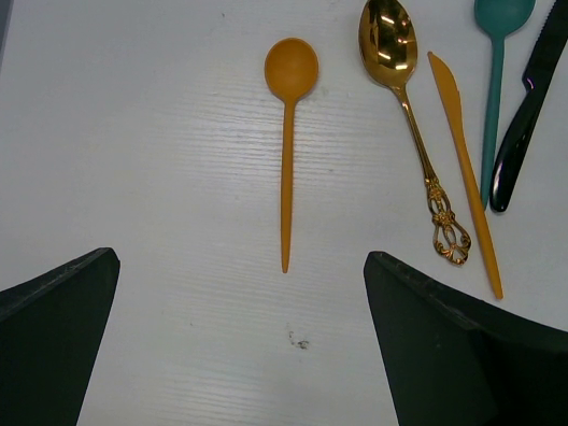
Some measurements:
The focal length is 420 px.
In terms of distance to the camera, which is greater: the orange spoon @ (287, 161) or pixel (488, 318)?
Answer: orange spoon @ (287, 161)
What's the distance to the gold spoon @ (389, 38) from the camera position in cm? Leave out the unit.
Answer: 30.6
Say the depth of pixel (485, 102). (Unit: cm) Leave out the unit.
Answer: 31.9
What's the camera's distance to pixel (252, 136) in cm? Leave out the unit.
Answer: 32.7
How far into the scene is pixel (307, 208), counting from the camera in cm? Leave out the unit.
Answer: 31.8
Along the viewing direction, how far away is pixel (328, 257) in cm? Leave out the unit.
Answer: 31.3
